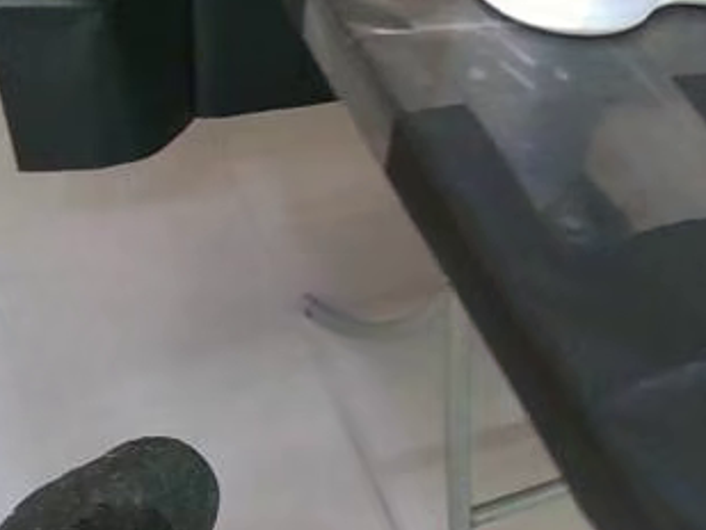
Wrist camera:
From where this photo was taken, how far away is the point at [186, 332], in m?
0.951

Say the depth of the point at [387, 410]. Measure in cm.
91.8

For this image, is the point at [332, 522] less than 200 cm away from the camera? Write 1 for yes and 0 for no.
1

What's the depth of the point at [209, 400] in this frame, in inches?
35.4

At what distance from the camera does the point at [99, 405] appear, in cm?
88.6

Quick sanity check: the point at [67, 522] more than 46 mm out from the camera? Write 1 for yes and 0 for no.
1

